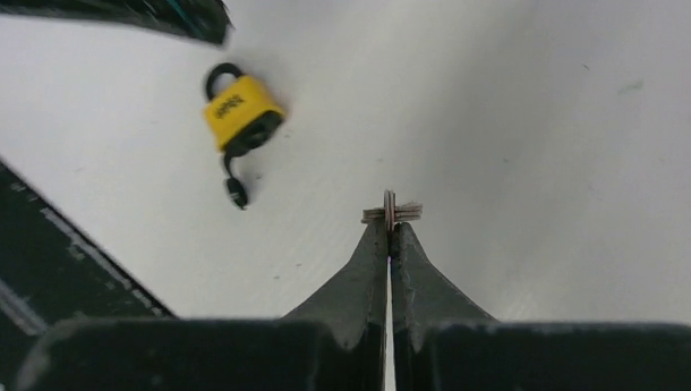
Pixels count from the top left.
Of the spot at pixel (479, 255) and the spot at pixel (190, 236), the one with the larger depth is the spot at pixel (190, 236).
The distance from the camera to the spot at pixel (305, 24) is 36 cm.
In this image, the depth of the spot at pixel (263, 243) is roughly 35 cm.
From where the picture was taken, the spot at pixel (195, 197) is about 36 cm away.
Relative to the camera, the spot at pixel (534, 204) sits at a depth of 31 cm.
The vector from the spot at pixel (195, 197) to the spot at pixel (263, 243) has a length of 6 cm.
